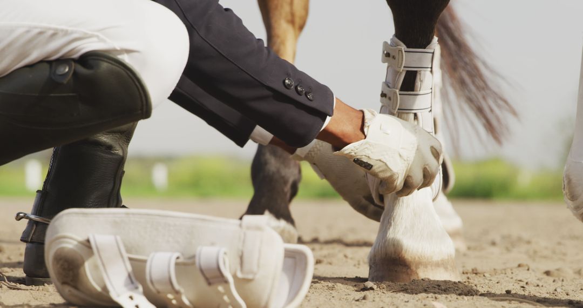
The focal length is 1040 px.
Q1. I want to know how far the white velcro strap at pixel <251, 245> is from the camera. (in metres)
A1. 1.23 meters

